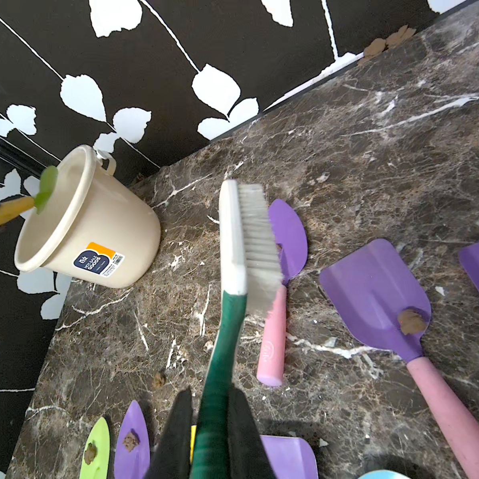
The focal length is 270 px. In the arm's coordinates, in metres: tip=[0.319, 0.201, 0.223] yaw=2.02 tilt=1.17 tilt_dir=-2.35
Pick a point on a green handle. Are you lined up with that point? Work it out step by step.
Green handle: at (210, 450)
Where the gripper would land if it went straight down: (209, 399)
Error right in the picture ≈ 0.011 m
Error up in the picture ≈ -0.013 m
Picture right, in the arm's axes = (cos(yaw), sin(yaw)) = (cos(2.02), sin(2.02)) = (-0.434, 0.901)
Picture up, in the arm's axes = (-sin(yaw), cos(yaw)) = (-0.901, -0.434)
Move = error right × picture right + error up × picture up = 0.011 × (-0.434, 0.901) + (-0.013) × (-0.901, -0.434) = (0.007, 0.016) m
Target = tip + move = (0.319, 0.201) + (0.007, 0.016) = (0.326, 0.217) m
Length of the move = √(0.007² + 0.016²) = 0.017 m
Lined up (within 0.02 m)? 0.017 < 0.02, so yes
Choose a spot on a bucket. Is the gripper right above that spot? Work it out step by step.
Bucket: at (93, 236)
Where the gripper would land if it went straight down: (209, 399)
Error right in the picture ≈ -0.273 m
Error up in the picture ≈ 0.219 m
Picture right, in the arm's axes = (cos(yaw), sin(yaw)) = (cos(2.02), sin(2.02)) = (-0.434, 0.901)
Picture up, in the arm's axes = (-sin(yaw), cos(yaw)) = (-0.901, -0.434)
Move = error right × picture right + error up × picture up = -0.273 × (-0.434, 0.901) + 0.219 × (-0.901, -0.434) = (-0.079, -0.341) m
Target = tip + move = (0.319, 0.201) + (-0.079, -0.341) = (0.240, -0.140) m
Length of the move = √((-0.079)² + (-0.341)²) = 0.350 m
Lined up (within 0.02 m)? 0.350 ≥ 0.02, so no
